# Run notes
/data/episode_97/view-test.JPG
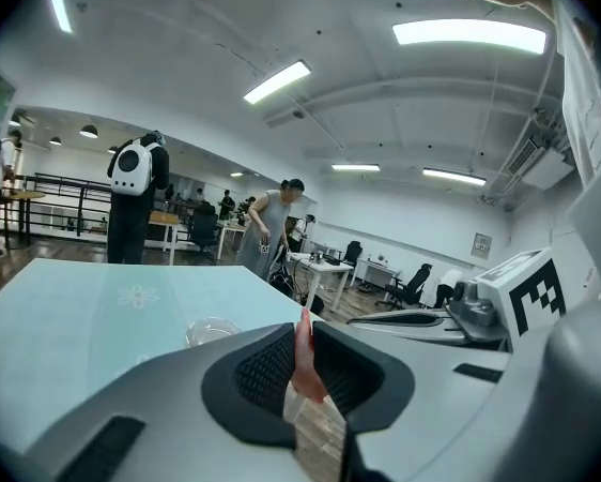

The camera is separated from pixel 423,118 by 1.90 metres.
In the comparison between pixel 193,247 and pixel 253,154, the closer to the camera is pixel 193,247.
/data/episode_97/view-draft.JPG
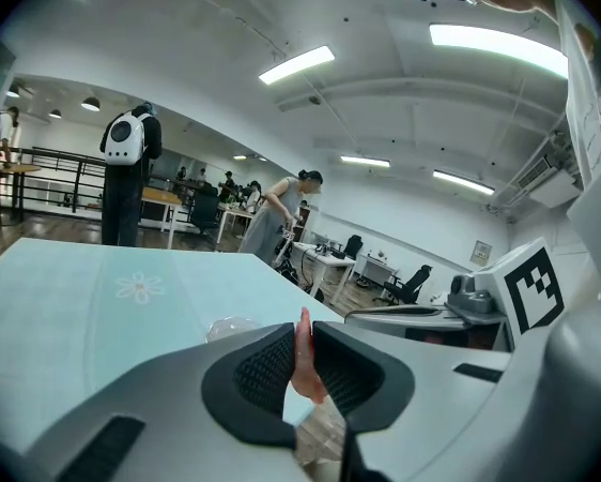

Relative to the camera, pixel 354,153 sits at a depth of 3.81 metres.
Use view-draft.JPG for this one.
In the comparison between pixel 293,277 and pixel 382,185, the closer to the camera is pixel 293,277.
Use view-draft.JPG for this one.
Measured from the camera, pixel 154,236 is 2.00 metres away.
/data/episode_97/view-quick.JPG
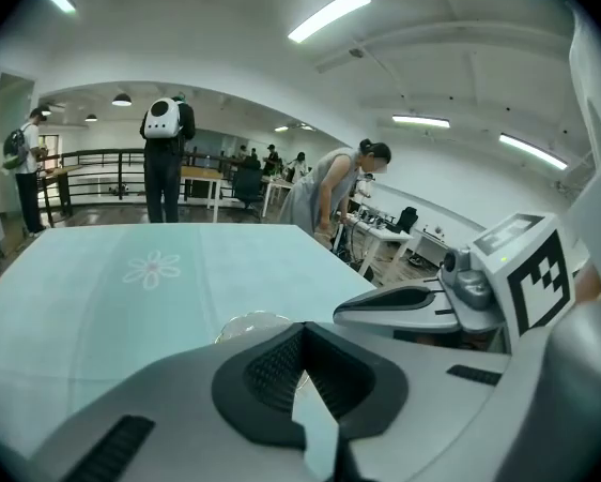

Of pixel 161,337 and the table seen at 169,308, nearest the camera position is pixel 161,337.
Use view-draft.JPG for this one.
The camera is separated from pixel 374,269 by 4.15 metres.
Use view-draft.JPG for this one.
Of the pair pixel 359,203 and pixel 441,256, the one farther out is pixel 359,203.
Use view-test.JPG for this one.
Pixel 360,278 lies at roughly 4.36 metres from the camera.
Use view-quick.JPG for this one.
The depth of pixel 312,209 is 1.28 metres.
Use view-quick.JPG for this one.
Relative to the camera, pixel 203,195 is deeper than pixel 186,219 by 0.68 metres.
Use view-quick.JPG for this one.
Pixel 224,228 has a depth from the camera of 0.61 metres.
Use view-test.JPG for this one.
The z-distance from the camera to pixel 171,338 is 0.33 metres.
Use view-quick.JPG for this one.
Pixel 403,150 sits 3.60 metres from the camera.
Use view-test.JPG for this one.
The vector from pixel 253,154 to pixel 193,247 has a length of 2.44 metres.
